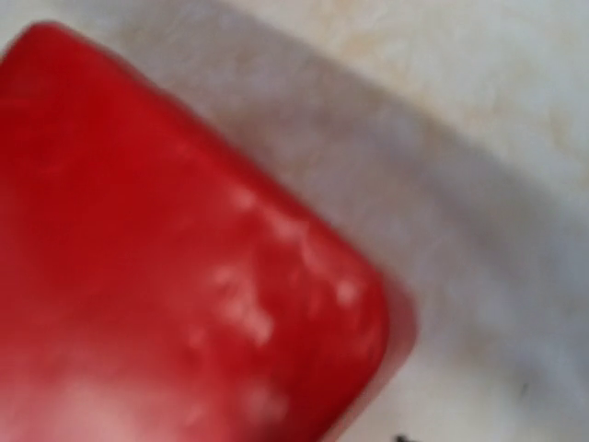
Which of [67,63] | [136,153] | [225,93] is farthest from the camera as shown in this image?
[225,93]

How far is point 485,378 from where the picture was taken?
0.143 meters

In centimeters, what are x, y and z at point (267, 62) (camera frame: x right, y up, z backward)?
(-1.0, 6.8, -19.6)

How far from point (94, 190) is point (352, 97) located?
0.102 metres

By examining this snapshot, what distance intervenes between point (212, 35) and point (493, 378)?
0.186 meters

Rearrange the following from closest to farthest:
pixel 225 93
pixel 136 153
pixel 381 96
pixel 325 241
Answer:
pixel 325 241 → pixel 136 153 → pixel 381 96 → pixel 225 93

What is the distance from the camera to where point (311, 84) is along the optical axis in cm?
18.6

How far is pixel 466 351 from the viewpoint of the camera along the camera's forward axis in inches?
5.78

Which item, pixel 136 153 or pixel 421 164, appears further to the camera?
pixel 421 164

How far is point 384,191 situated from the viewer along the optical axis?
16.7cm

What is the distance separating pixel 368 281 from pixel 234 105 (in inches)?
4.79

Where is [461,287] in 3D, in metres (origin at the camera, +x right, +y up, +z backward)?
(0.058, -0.022, -0.151)

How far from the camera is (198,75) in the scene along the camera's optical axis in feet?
0.682

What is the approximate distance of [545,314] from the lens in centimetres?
14.0

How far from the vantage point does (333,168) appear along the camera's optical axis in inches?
6.92

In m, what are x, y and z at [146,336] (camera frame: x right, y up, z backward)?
(-0.037, -0.029, -0.115)

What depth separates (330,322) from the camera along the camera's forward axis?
0.100 metres

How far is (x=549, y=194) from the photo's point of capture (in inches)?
5.75

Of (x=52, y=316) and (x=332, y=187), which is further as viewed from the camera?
(x=332, y=187)

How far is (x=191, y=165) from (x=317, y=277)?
46 mm

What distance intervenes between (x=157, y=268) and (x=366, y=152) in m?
0.091

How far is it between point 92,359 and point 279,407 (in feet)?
0.178

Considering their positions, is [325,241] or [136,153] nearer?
[325,241]
